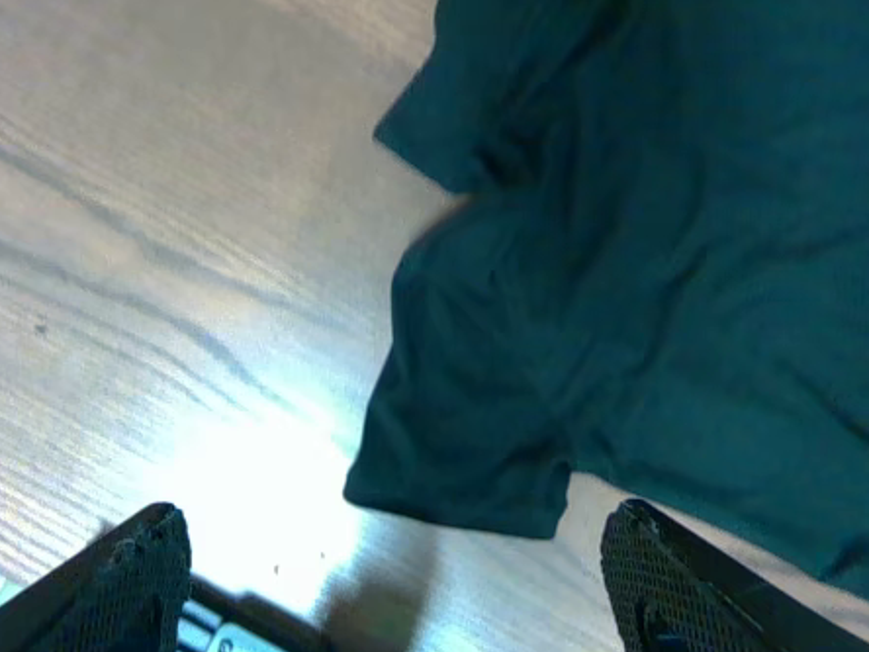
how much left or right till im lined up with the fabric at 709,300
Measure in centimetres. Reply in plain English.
Roughly 21.6 cm right.

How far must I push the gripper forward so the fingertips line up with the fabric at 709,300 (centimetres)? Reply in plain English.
The fabric at 709,300 is 32.6 cm ahead.

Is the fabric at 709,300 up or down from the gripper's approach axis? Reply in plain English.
The gripper should go down.

